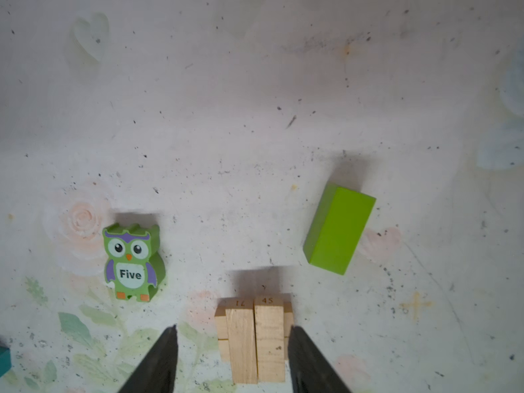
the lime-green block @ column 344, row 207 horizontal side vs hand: Right
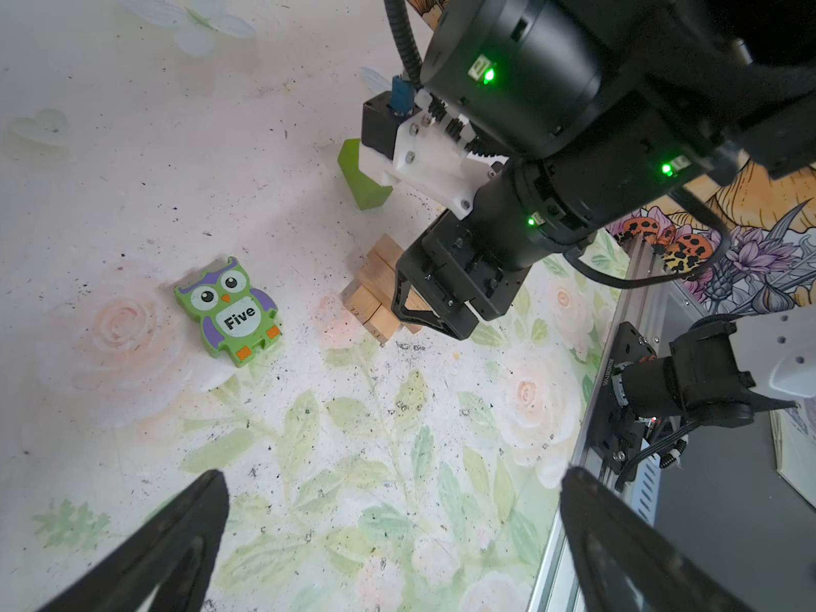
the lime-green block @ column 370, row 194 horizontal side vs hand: Left
